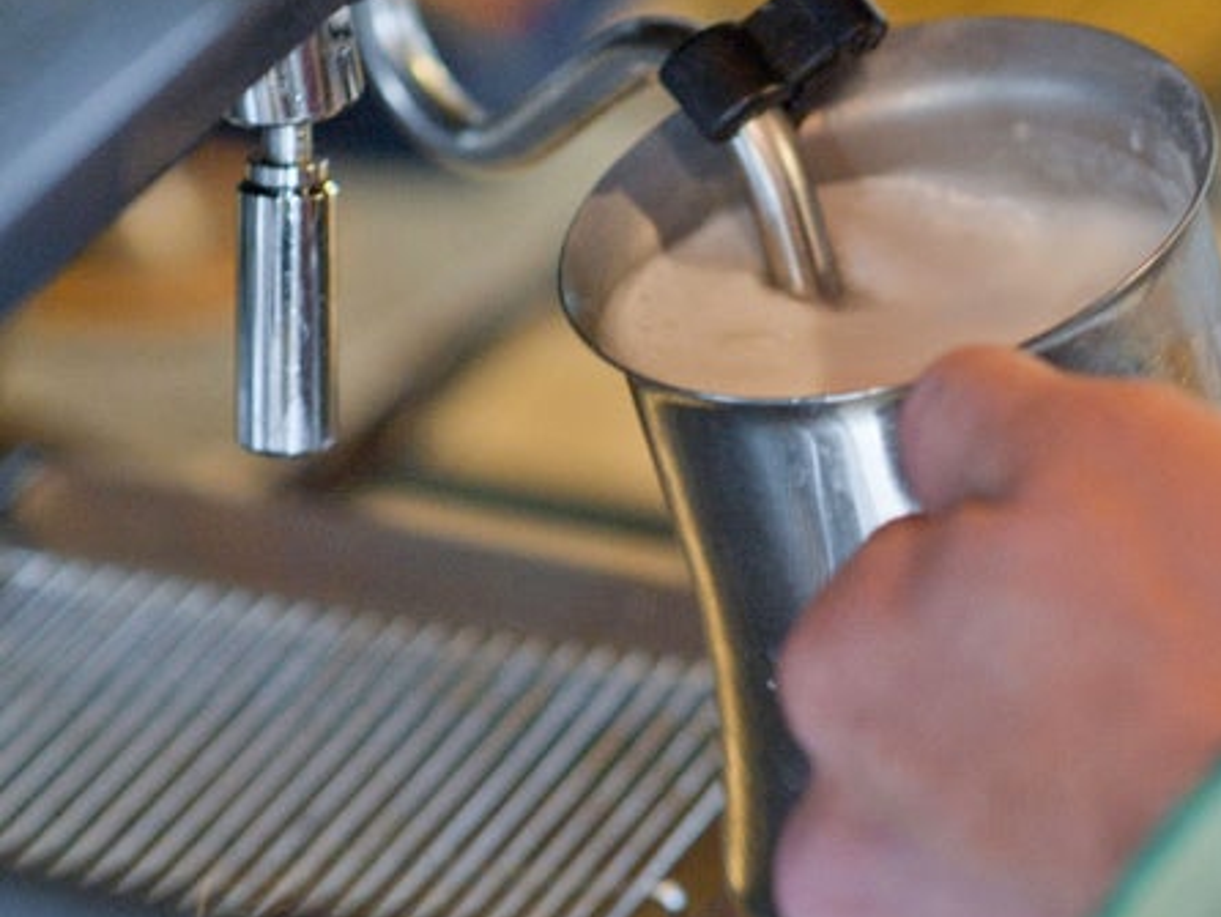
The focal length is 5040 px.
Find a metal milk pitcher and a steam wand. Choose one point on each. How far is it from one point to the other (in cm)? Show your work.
Metal milk pitcher: pixel (847, 442), depth ~ 66.9 cm
Steam wand: pixel (699, 83), depth ~ 71.2 cm
Gap in the image plane ~ 5.6 cm
Depth gap = 71.2 - 66.9 = 4.3 cm
Distance = sqrt(gap in the image plane**2 + depth gap**2) = sqrt(5.6**2 + 4.3**2) = 7.1 cm
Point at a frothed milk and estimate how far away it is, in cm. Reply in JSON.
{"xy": [888, 275], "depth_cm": 72.9}
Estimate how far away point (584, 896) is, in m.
0.807
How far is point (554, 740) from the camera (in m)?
0.854
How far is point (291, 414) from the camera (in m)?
0.720
